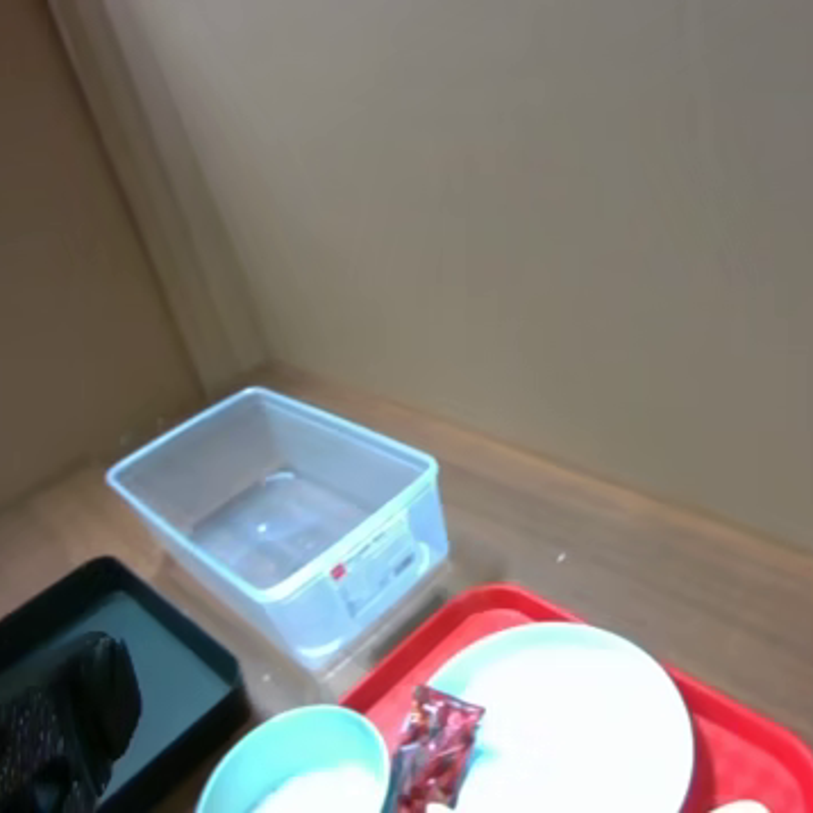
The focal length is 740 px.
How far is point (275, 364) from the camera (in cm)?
109.4
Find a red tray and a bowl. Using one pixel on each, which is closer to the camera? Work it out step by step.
Red tray: at (759, 766), depth ≈ 43.8 cm
Bowl: at (319, 736), depth ≈ 49.2 cm
Compare the depths: 43.8 < 49.2
Closer: red tray
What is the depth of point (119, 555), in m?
0.77
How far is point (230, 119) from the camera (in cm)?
85.4
